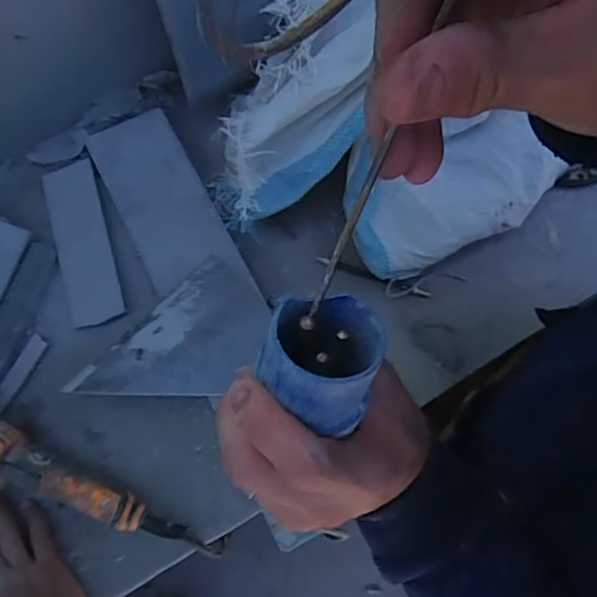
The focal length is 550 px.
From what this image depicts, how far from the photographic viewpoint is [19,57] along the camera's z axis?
502 mm

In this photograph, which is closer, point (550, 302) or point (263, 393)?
point (263, 393)

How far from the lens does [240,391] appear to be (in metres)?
0.217

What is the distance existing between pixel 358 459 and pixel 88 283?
42.1 cm

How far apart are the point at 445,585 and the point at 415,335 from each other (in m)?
0.333

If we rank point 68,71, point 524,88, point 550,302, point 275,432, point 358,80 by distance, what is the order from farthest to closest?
point 550,302
point 68,71
point 358,80
point 275,432
point 524,88

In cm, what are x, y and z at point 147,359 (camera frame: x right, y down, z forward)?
(-14.5, 5.9, 51.9)

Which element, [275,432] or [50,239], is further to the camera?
[50,239]

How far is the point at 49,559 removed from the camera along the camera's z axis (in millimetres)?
488

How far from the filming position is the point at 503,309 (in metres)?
0.610

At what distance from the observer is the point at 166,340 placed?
0.527m

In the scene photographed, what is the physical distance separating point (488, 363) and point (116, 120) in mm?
486

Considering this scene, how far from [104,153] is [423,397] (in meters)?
0.433

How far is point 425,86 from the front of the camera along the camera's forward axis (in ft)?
0.477

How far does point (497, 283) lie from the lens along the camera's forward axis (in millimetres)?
612

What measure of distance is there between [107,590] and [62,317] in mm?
268

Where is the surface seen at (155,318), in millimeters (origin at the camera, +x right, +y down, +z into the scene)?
(-141, 20, 532)

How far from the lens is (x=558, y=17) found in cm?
14.5

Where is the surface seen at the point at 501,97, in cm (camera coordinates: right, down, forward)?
(5.4, -5.4, 15.3)

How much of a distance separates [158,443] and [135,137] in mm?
334

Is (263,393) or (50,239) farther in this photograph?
(50,239)

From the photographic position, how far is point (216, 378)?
522 millimetres

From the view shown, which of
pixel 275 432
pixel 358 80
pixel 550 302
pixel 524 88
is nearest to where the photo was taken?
pixel 524 88
